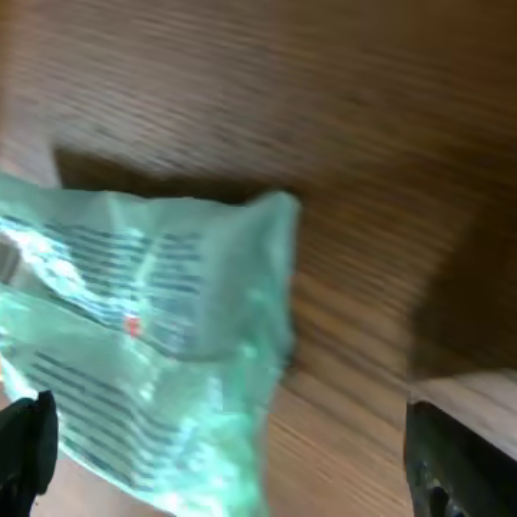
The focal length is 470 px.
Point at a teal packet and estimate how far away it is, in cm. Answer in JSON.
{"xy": [138, 285], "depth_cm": 11.7}
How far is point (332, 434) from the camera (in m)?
0.127
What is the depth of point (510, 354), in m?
0.092
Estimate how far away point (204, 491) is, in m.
0.120
